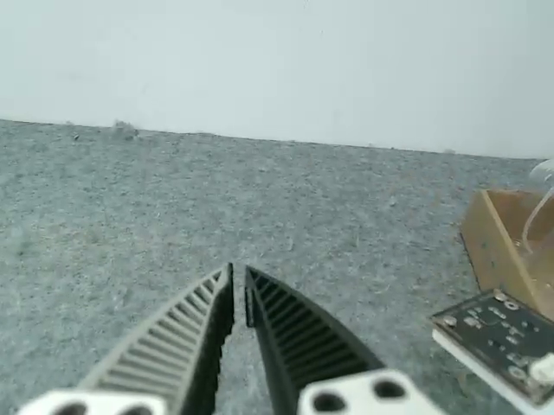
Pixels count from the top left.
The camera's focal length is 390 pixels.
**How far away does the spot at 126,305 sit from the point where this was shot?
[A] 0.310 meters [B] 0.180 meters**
A

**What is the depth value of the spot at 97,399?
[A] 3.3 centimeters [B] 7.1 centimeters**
B

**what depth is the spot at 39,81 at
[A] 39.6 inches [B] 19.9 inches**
B

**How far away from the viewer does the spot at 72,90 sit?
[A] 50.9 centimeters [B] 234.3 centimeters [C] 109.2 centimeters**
A

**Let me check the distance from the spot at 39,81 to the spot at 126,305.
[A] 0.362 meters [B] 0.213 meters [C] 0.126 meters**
A

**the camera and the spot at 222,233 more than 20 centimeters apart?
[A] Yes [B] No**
A

